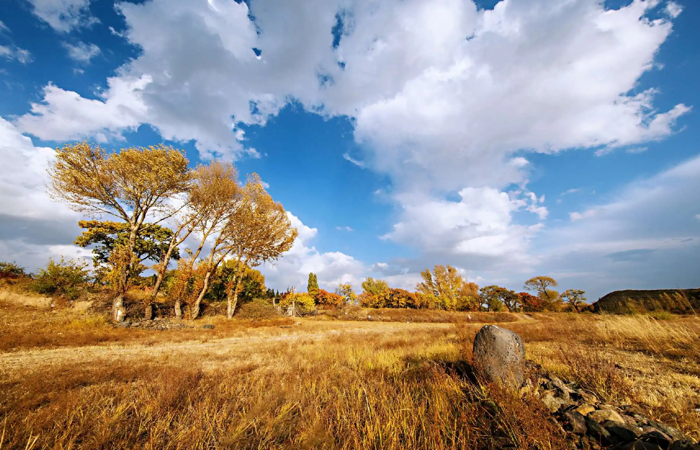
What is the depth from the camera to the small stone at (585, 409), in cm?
341.2
